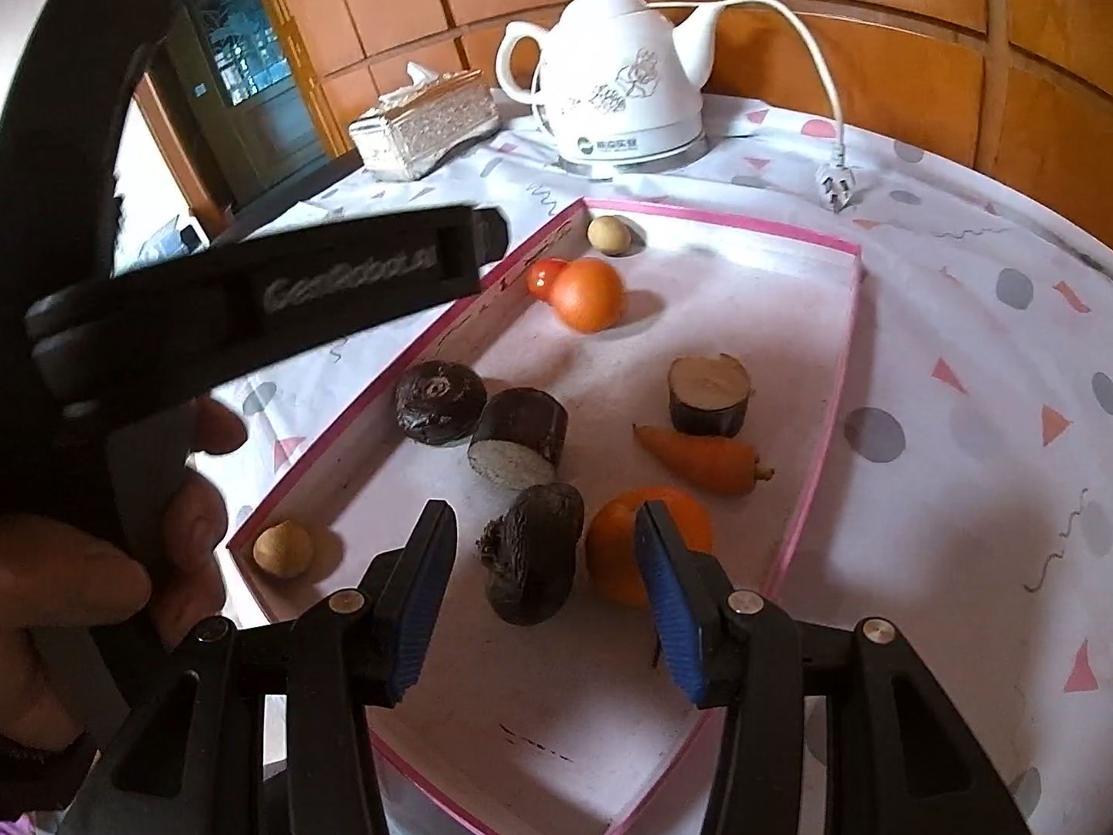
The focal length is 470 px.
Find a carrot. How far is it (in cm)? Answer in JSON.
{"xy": [722, 467], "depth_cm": 15.7}
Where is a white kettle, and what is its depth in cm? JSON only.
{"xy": [620, 79], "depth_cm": 32.1}
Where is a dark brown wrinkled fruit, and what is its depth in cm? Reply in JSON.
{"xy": [526, 550], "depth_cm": 13.0}
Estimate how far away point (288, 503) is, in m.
0.188
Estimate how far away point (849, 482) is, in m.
0.155
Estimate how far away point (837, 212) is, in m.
0.283
